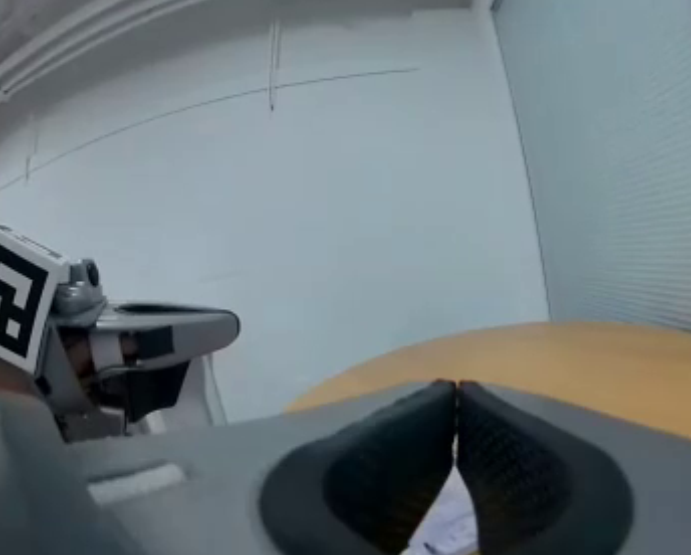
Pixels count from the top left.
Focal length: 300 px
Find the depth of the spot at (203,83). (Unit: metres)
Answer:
1.921 m
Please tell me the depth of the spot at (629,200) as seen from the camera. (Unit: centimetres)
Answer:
60.8 cm
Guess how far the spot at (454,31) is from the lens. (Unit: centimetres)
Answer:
155.7 cm
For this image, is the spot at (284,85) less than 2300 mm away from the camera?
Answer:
Yep
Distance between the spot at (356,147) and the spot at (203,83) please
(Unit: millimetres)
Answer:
1241 mm
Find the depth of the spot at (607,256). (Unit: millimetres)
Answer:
769 mm
